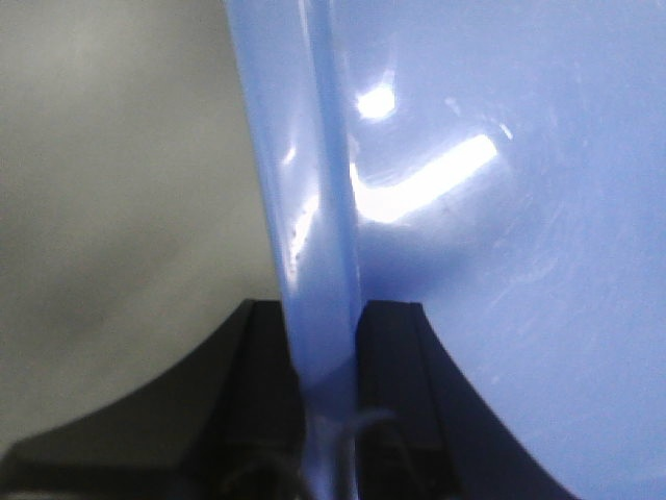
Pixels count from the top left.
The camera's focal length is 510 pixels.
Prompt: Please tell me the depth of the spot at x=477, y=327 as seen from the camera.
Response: 0.148 meters.

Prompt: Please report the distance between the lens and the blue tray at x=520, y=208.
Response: 0.140 meters.

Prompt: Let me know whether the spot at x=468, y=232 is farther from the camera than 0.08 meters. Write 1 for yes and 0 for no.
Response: 1

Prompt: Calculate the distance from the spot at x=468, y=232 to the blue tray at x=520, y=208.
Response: 0.015 meters.

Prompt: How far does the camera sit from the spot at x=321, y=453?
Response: 0.093 meters.

